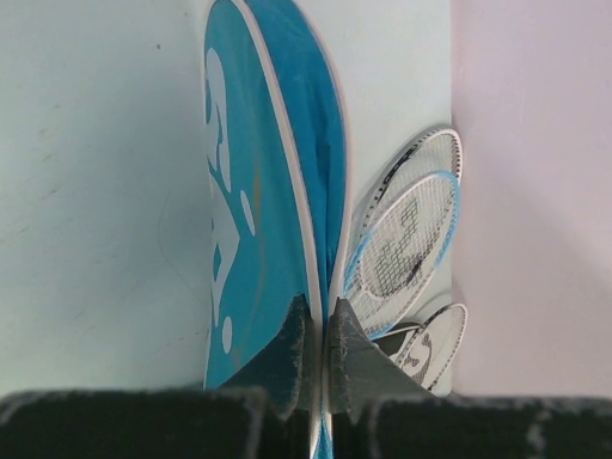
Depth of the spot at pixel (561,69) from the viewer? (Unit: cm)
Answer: 47.3 cm.
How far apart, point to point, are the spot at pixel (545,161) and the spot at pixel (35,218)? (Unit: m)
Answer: 0.527 m.
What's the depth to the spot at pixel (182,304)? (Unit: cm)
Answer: 37.0 cm.
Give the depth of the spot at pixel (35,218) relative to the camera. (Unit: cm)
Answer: 26.8 cm.
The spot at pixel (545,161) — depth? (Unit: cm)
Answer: 54.9 cm.
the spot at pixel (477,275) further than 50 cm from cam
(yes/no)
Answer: Yes.
